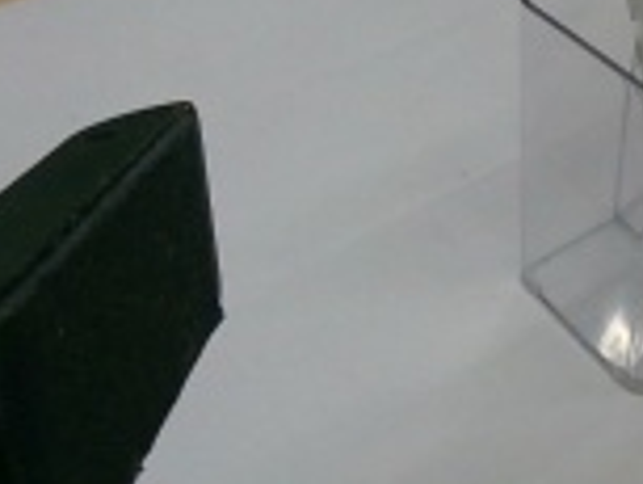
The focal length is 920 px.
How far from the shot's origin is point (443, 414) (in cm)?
25.6

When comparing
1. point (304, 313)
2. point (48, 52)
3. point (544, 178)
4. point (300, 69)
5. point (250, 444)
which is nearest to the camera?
point (544, 178)

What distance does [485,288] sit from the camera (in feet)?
0.931

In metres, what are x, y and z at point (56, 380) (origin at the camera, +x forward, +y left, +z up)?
(0.077, 0.020, -0.011)

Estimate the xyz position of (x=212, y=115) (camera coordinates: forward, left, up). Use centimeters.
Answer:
(36.5, 4.0, 4.9)

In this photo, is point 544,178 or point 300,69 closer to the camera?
point 544,178

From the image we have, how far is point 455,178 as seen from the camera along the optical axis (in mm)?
320

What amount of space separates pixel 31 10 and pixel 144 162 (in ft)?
1.236

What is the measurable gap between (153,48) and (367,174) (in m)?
0.127

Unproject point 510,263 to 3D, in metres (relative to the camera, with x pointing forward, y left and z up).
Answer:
(0.289, -0.061, -0.007)

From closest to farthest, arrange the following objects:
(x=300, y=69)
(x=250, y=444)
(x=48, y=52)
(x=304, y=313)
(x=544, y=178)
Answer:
(x=544, y=178)
(x=250, y=444)
(x=304, y=313)
(x=300, y=69)
(x=48, y=52)

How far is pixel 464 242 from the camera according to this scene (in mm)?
299

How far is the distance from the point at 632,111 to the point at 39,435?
149 millimetres

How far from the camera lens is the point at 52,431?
7.8 cm

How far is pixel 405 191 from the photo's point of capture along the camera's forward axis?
0.320 metres

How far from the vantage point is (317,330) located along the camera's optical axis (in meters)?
0.284

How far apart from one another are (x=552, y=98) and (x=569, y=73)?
13mm

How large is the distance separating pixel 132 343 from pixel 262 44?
320 mm

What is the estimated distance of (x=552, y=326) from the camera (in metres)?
0.270

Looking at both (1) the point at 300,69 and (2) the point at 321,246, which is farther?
(1) the point at 300,69

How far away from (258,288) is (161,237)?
20.7 cm

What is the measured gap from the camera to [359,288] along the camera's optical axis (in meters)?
0.292

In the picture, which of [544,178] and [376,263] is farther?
[376,263]
